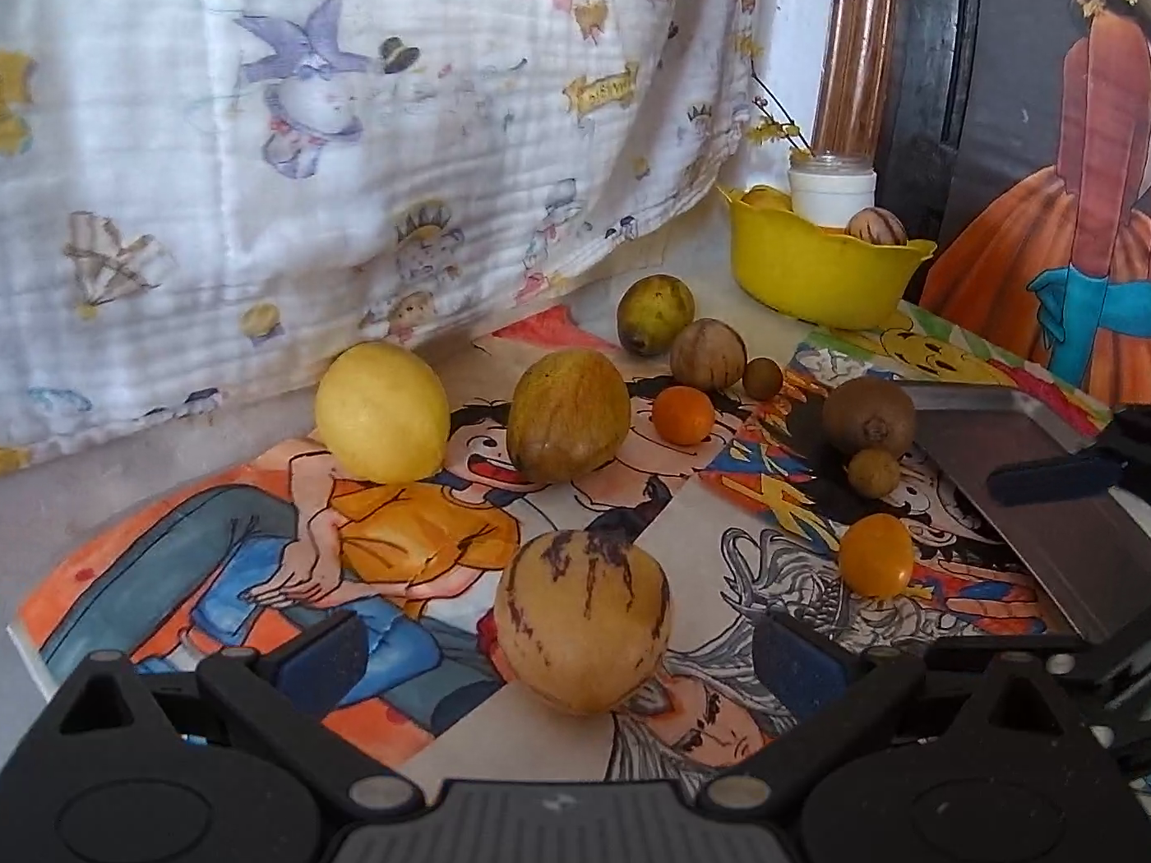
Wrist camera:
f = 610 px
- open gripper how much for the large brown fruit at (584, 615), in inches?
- approx. 1.9in
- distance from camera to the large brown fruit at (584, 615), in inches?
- approx. 6.1in
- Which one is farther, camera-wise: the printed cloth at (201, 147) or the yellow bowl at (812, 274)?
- the yellow bowl
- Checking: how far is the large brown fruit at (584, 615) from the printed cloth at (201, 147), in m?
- approx. 0.177m
